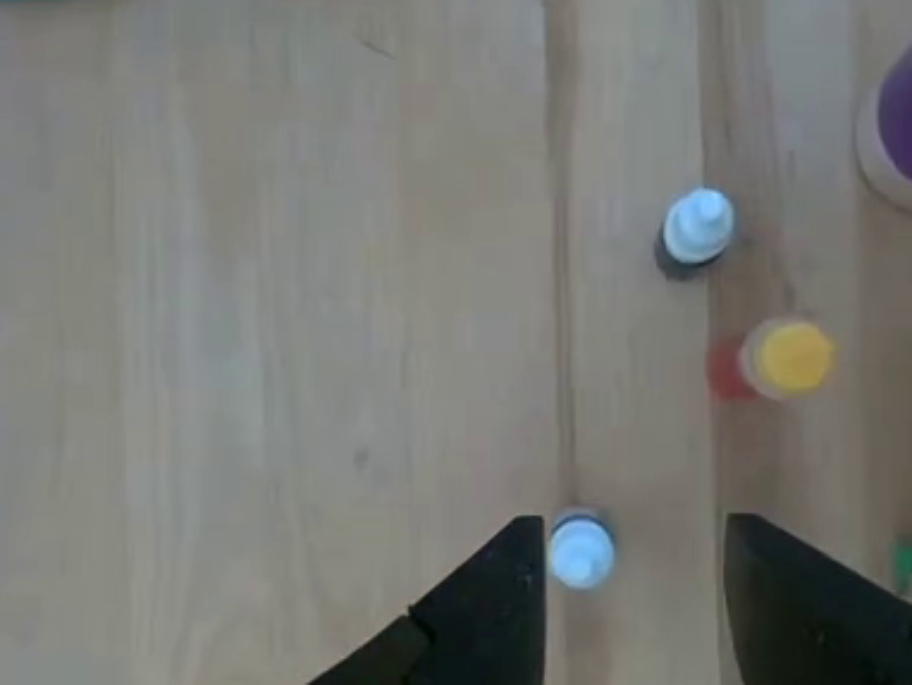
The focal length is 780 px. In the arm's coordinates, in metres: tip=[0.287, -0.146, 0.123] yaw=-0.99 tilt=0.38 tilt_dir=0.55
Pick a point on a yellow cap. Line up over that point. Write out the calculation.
Yellow cap: at (793, 361)
Where the gripper would land: (588, 481)
Error right in the picture ≈ 0.043 m
Error up in the picture ≈ 0.031 m
Picture right, in the arm's axes = (cos(yaw), sin(yaw)) = (cos(-0.99), sin(-0.99)) = (0.549, -0.836)
Picture up, in the arm's axes = (-sin(yaw), cos(yaw)) = (0.836, 0.549)
Move = error right * picture right + error up * picture up = 0.043 * (0.549, -0.836) + 0.031 * (0.836, 0.549) = (0.050, -0.019) m
Goal = tip + move = (0.287, -0.146) + (0.050, -0.019) = (0.337, -0.165) m
Length of the move = sqrt(0.050^2 + (-0.019)^2) = 0.053 m
Lined up to begin with (within 0.02 m)? 0.053 >= 0.02, so no
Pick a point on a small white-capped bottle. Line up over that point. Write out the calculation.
Small white-capped bottle: at (698, 223)
Where the gripper would land: (588, 481)
Error right in the picture ≈ 0.026 m
Error up in the picture ≈ 0.068 m
Picture right, in the arm's axes = (cos(yaw), sin(yaw)) = (cos(-0.99), sin(-0.99)) = (0.549, -0.836)
Picture up, in the arm's axes = (-sin(yaw), cos(yaw)) = (0.836, 0.549)
Move = error right * picture right + error up * picture up = 0.026 * (0.549, -0.836) + 0.068 * (0.836, 0.549) = (0.071, 0.016) m
Goal = tip + move = (0.287, -0.146) + (0.071, 0.016) = (0.358, -0.130) m
Length of the move = sqrt(0.071^2 + 0.016^2) = 0.073 m
Lined up to begin with (within 0.02 m)? 0.073 >= 0.02, so no
